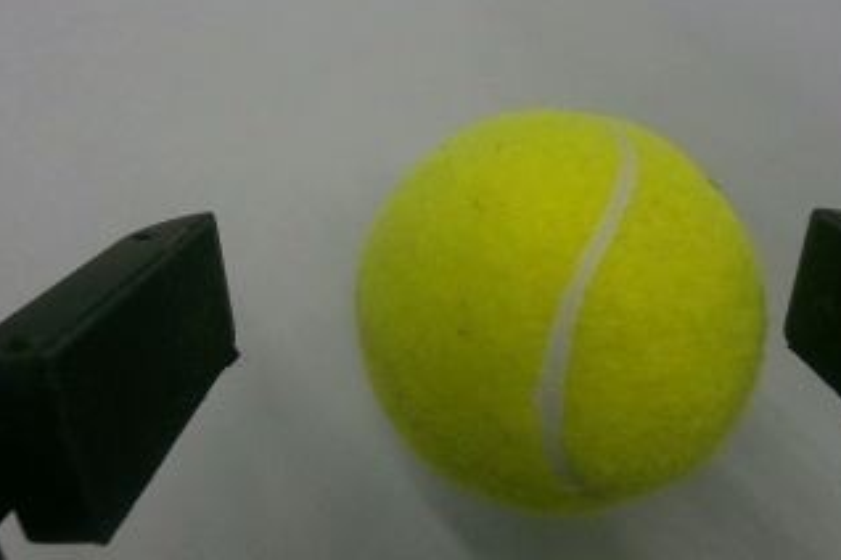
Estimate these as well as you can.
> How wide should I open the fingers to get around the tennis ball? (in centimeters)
5.7
